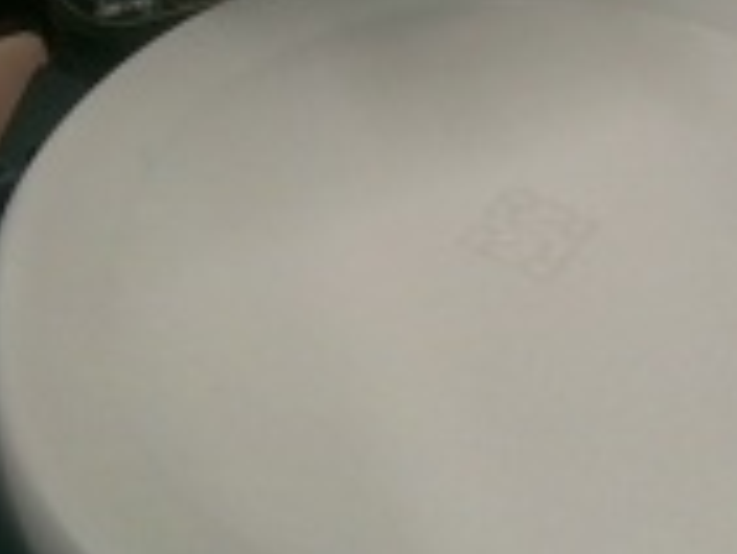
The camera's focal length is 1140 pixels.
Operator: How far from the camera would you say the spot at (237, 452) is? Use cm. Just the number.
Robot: 7.0
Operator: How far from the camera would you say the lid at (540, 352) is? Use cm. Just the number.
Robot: 7.4
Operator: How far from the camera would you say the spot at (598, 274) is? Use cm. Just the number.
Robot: 7.7
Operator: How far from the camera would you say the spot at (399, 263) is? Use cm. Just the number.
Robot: 7.9
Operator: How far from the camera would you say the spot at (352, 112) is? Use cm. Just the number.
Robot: 8.7
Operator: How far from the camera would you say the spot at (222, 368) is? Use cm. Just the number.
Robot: 7.4
